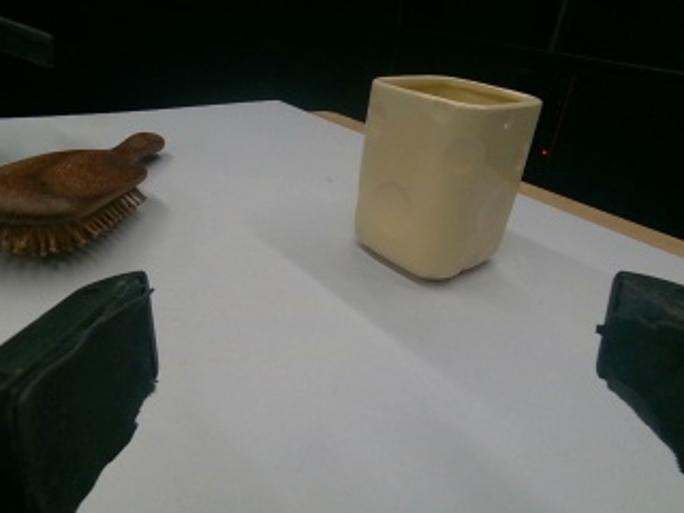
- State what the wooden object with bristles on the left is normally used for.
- It is normally used for brushing hair.
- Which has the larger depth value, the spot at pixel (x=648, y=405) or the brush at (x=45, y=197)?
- the brush at (x=45, y=197)
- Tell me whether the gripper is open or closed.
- The gripper is open.
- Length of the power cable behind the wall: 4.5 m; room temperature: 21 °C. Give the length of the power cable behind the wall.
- 4.5 m
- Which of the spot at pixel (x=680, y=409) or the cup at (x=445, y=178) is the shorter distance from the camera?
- the spot at pixel (x=680, y=409)
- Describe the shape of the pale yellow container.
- Boxy with rounded corners
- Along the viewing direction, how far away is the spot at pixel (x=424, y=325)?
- approx. 25.5 cm
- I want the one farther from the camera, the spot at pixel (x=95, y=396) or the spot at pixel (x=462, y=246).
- the spot at pixel (x=462, y=246)
